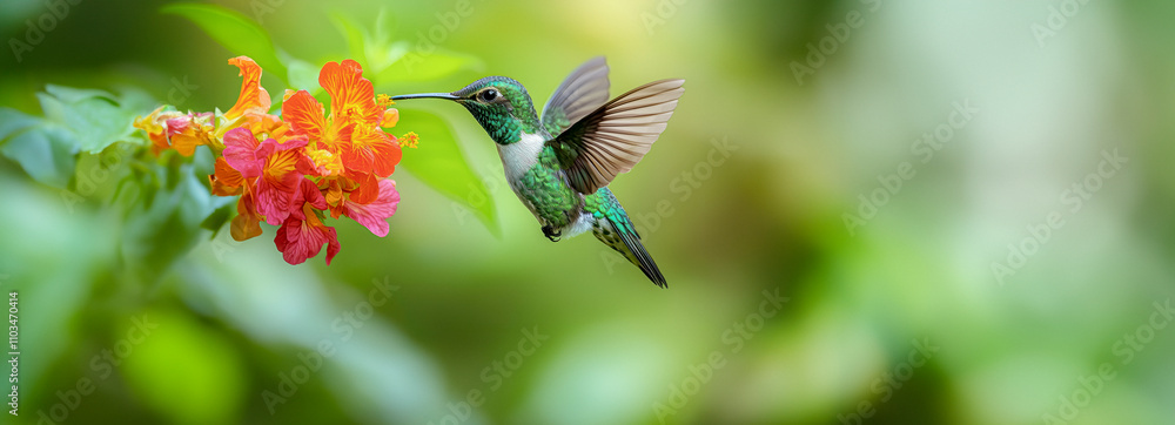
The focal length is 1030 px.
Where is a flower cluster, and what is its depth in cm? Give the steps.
Location: (295, 157)
Endpoints: (135, 125), (391, 171)
Span in the image = √((391 − 135)² + (171 − 125)²) = 260 px
True span ≈ 7.1 cm
Depth = focal length × true span ÷ span in the image = 1030 × 7.1 ÷ 260 = 28.1 cm
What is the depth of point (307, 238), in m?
0.28
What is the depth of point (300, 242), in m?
0.28
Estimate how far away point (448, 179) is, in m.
0.33
